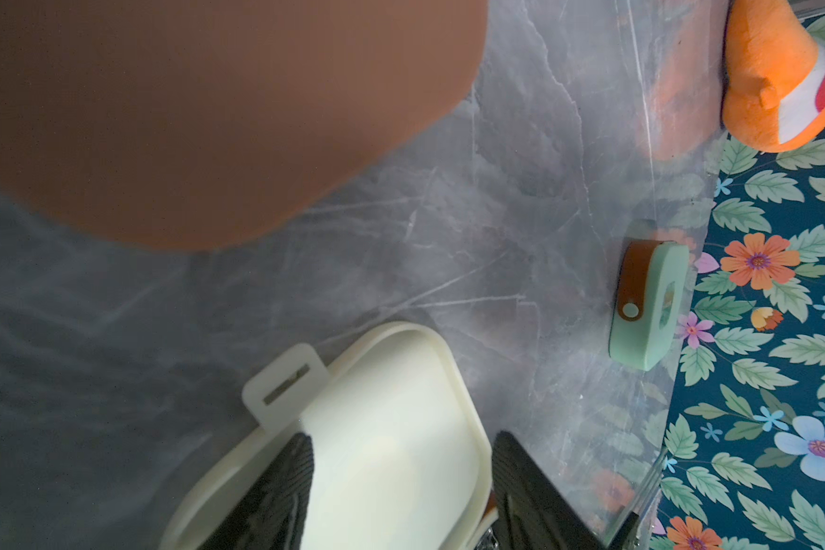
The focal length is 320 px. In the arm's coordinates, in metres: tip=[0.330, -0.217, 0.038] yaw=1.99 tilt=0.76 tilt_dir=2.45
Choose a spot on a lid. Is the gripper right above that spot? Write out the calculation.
Lid: pixel (388, 377)
Where the gripper would land: (365, 412)
Gap right in the picture: about 0.010 m
Gap up in the picture: about 0.010 m
Picture right, in the arm's axes = (cos(yaw), sin(yaw)) = (cos(1.99), sin(1.99)) = (-0.407, 0.913)
Picture up, in the arm's axes = (-sin(yaw), cos(yaw)) = (-0.913, -0.407)
Move = gap right * picture right + gap up * picture up = 0.010 * (-0.407, 0.913) + 0.010 * (-0.913, -0.407) = (-0.013, 0.005) m
Goal = tip + move = (0.330, -0.217) + (-0.013, 0.005) = (0.317, -0.212) m
Distance to move = sqrt((-0.013)^2 + 0.005^2) = 0.014 m
Lined up (within 0.02 m)? 0.014 < 0.02, so yes
